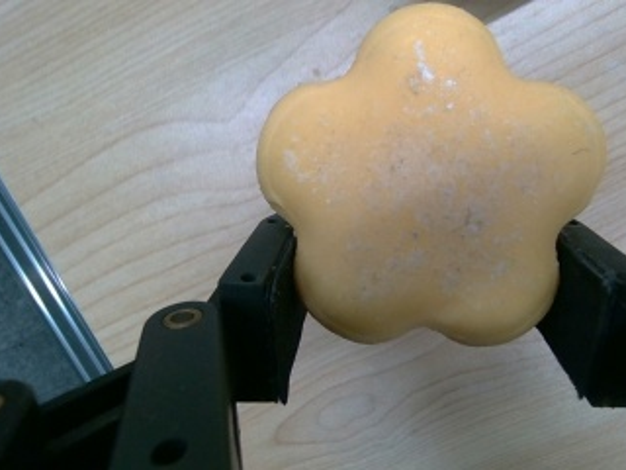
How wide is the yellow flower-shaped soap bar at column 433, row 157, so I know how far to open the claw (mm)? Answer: 64 mm
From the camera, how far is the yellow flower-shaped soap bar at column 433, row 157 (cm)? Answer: 7.5 cm
